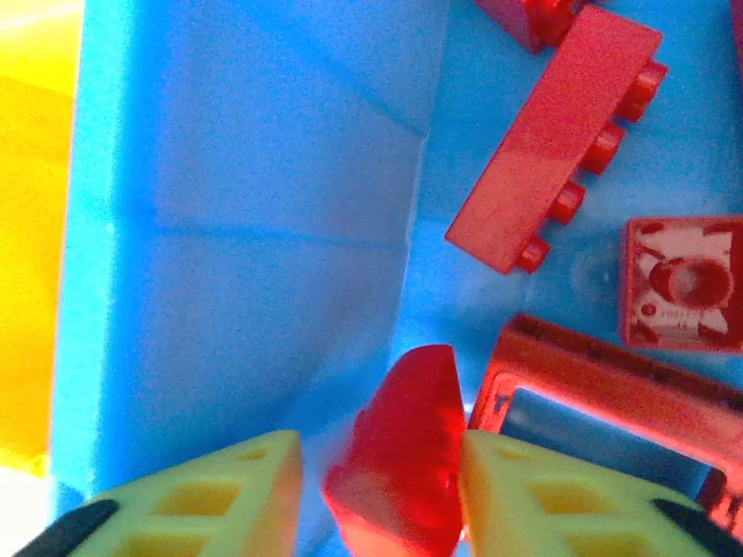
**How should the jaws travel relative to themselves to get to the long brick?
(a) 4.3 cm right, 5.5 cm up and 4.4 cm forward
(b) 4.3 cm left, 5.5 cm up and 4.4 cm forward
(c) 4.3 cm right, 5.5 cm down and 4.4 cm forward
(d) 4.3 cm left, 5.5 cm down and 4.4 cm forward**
a

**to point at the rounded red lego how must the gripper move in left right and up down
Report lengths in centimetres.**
0.5 cm right and 0.5 cm down

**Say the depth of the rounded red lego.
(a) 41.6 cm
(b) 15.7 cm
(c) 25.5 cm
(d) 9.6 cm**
d

